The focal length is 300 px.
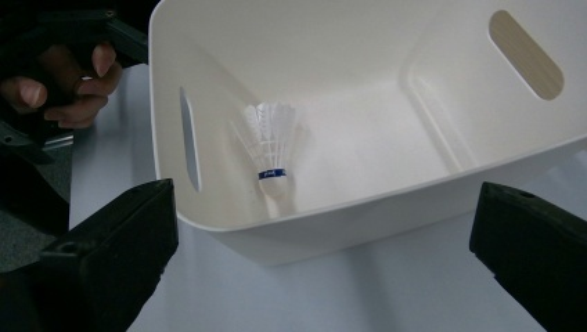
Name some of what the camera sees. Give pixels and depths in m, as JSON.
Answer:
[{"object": "shuttlecock", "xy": [272, 157], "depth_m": 0.294}]

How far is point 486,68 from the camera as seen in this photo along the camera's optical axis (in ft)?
0.840

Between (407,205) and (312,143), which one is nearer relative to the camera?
(407,205)

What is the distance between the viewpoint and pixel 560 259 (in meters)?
0.063

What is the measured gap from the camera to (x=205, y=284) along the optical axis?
261 mm

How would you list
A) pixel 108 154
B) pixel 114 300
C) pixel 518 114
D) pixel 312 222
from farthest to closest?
1. pixel 108 154
2. pixel 518 114
3. pixel 312 222
4. pixel 114 300

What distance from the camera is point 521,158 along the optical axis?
0.135m

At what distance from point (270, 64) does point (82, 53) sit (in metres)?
0.155

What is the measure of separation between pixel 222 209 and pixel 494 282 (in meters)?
0.229

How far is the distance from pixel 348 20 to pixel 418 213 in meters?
0.181

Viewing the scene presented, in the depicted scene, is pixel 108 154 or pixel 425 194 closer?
pixel 425 194

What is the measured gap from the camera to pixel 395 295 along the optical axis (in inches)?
9.73

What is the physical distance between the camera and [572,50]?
0.190 m

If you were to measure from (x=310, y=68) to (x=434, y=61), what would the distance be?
0.128 metres

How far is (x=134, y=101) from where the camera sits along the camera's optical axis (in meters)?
0.355

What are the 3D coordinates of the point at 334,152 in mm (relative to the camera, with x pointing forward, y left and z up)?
(308, -42, 13)

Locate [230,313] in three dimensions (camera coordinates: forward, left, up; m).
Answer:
(0.250, 0.052, -0.123)

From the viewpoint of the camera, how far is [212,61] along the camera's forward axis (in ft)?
0.849
